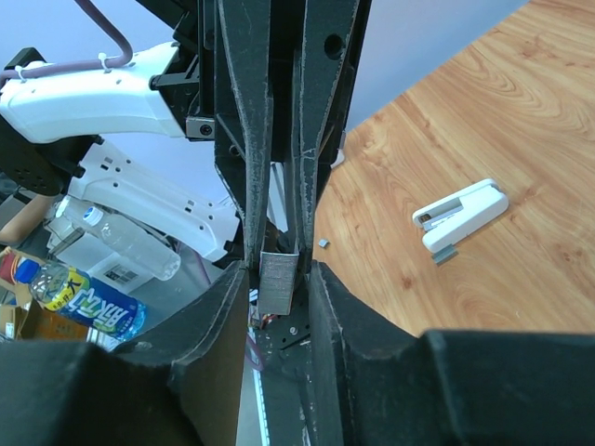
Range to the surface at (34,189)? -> It's roughly 417mm from the lens.
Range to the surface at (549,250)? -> It's roughly 426mm from the lens.
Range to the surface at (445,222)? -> It's roughly 483mm from the lens.
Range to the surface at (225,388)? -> It's roughly 86mm from the lens.
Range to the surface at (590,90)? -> It's roughly 499mm from the lens.
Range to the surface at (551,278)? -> It's roughly 410mm from the lens.
